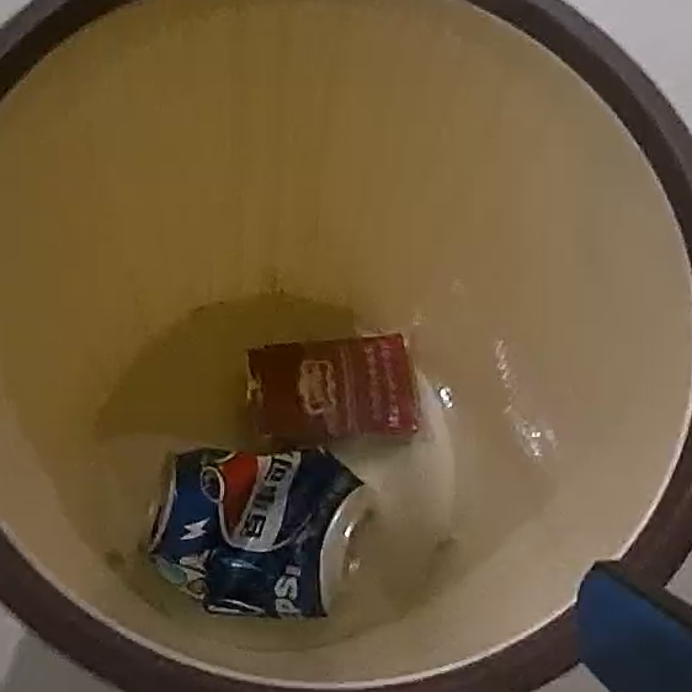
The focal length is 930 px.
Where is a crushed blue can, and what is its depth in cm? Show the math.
Location: (250, 532)
Edges: (152, 533), (352, 533)
Span in the image = 352 - 152 = 200 px
Physical span ≈ 9.1 cm
Distance = focal length · physical span / span in the image = 930 · 9.1 / 200 = 42.3 cm
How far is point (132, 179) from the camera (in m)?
0.34
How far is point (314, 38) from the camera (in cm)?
31.0
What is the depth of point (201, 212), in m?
0.39
